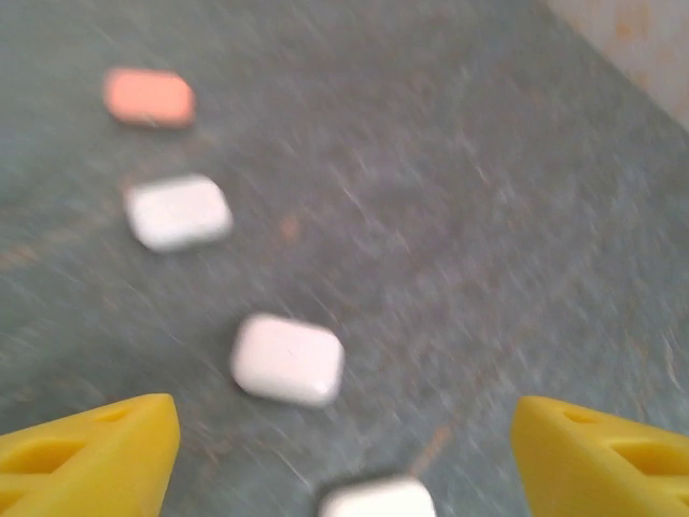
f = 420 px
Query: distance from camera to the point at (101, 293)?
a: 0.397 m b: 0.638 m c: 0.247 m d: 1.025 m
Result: c
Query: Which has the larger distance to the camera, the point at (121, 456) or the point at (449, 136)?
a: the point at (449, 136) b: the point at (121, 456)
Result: a
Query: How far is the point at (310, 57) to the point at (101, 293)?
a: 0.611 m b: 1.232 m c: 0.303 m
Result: c
